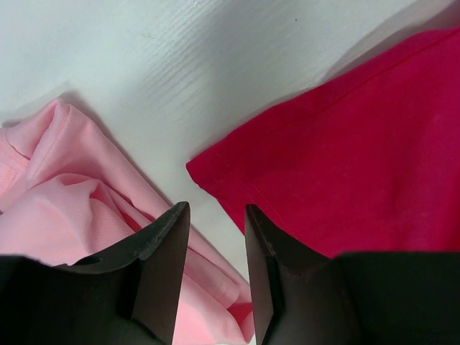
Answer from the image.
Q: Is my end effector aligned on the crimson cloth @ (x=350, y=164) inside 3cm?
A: No
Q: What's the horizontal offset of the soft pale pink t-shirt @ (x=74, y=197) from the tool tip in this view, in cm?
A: Left: 7.5cm
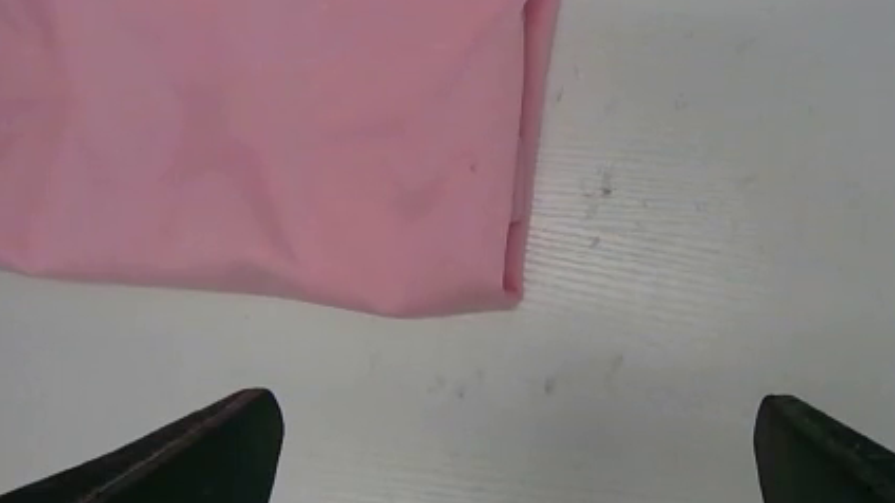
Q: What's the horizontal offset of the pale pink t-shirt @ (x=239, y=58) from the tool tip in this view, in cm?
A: Left: 12.0cm
